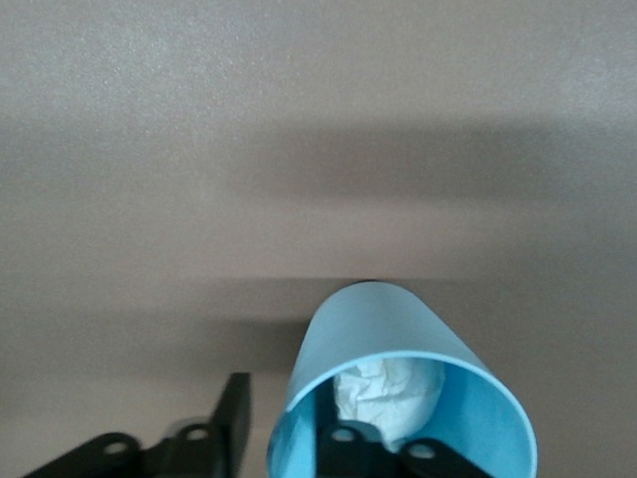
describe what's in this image A light blue cup with crumpled white material inside sits on a plain grey surface, with one black gripper finger reaching into it and the other outside to its left.
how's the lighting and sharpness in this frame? Lighting is dim and uneven with soft shadows across the surface, and the image looks a bit soft and grainy.
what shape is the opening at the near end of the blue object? It's round, showing as an oval from this angle.
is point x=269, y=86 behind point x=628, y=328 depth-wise nope
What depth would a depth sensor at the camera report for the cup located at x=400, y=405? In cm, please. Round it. 17
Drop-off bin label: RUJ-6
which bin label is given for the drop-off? The drop-off bin label is RUJ-6.
